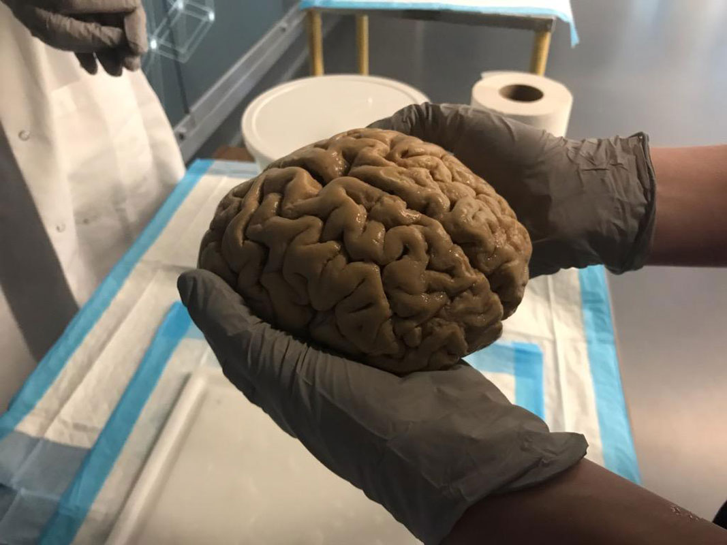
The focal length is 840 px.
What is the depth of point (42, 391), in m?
0.81
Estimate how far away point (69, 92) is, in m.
0.86
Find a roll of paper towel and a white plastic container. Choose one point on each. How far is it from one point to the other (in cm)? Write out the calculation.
Roll of paper towel: pixel (525, 99), depth ≈ 105.2 cm
White plastic container: pixel (319, 110), depth ≈ 100.1 cm
Offset across the image ≈ 25.7 cm
Depth offset = 105.2 - 100.1 = 5.1 cm
Total distance = √(offset across the image² + depth offset²) = √(25.7² + 5.1²) = 26.2 cm
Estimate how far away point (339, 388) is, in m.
0.59
